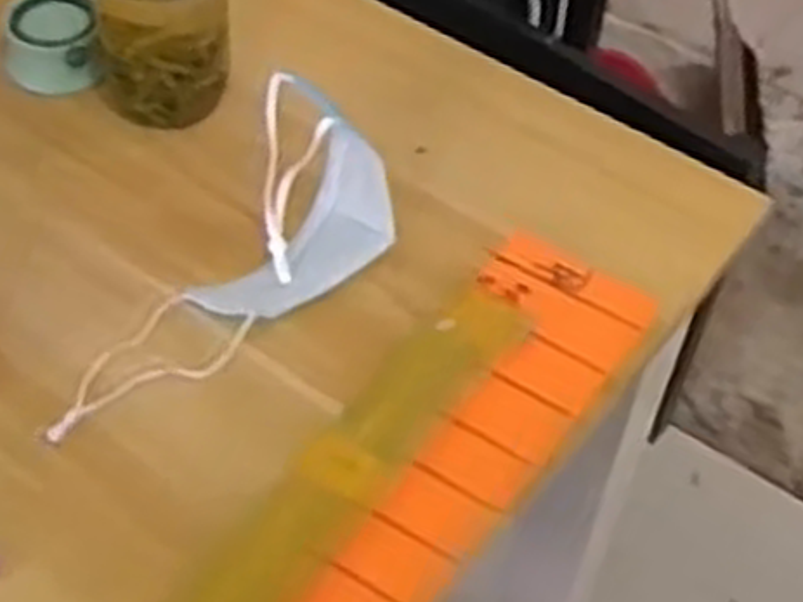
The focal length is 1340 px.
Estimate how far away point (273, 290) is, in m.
0.62
